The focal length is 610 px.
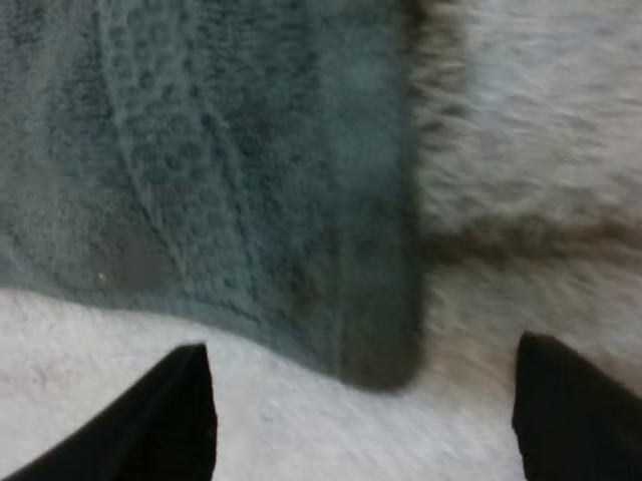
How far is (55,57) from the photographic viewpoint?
137 mm

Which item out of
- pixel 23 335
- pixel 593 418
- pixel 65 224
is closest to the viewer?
pixel 593 418

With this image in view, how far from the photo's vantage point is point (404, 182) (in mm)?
116

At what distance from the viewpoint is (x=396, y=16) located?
4.18 inches

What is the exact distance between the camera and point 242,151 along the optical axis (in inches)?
4.93

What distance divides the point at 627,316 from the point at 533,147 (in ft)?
0.11

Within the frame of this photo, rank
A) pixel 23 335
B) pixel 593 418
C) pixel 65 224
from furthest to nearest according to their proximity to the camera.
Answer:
pixel 23 335 > pixel 65 224 > pixel 593 418

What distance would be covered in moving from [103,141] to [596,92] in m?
0.10

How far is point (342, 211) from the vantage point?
0.12 metres

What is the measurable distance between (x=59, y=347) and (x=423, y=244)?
0.16 metres

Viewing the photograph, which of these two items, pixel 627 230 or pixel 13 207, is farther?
pixel 13 207

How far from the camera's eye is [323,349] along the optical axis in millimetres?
146

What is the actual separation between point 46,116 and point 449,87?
0.10m

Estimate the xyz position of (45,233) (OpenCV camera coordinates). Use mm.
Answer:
(-80, -4, 175)

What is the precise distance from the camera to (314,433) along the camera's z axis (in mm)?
163

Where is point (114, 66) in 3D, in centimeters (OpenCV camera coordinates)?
(-4.5, -3.8, 12.9)

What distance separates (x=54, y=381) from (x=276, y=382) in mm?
119

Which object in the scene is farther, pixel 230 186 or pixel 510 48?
pixel 230 186

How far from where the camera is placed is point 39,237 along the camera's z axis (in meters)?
0.18

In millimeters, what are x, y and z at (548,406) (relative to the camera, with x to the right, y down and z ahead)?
(49, 35, 137)

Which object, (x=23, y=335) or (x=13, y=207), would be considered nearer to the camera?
(x=13, y=207)

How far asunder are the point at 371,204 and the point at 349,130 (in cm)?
1.5

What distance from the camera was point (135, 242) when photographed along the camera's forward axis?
155 millimetres
